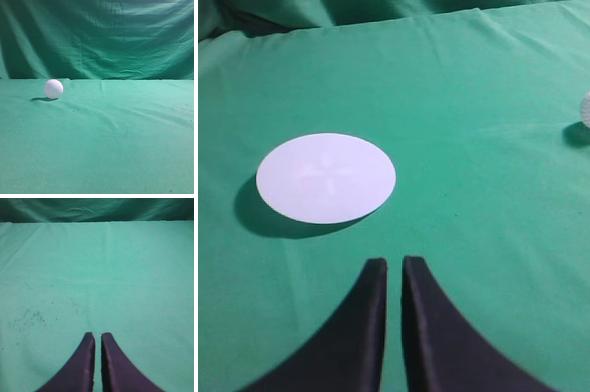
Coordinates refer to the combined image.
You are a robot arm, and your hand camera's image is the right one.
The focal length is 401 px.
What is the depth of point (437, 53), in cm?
55.0
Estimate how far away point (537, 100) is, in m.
0.431
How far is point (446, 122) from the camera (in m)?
0.412
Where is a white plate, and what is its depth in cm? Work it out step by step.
Pixel: (325, 178)
Edges: (256, 178), (395, 178)
Span in pixels = 395 - 256 = 139 px
Actual span ≈ 11.8 cm
Depth = focal length * actual span / span in pixels = 401 * 11.8 / 139 = 34.0 cm
